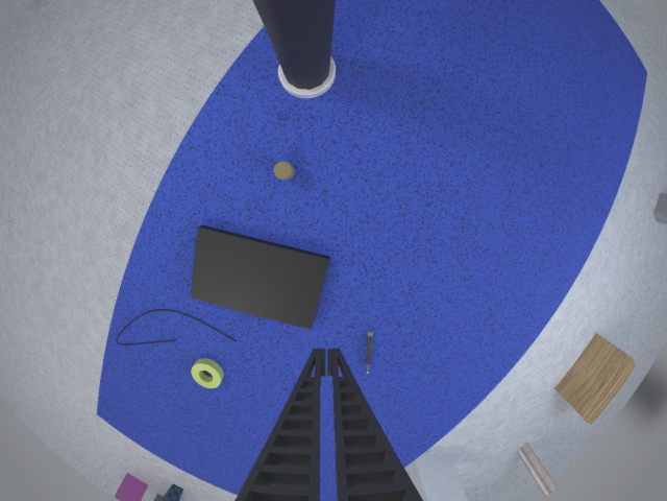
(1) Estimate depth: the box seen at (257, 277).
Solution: roughly 44.5 cm
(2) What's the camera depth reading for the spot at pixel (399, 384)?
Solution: roughly 53.3 cm
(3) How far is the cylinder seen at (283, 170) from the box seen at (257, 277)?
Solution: roughly 17.6 cm
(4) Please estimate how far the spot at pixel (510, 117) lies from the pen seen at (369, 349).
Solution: roughly 51.3 cm
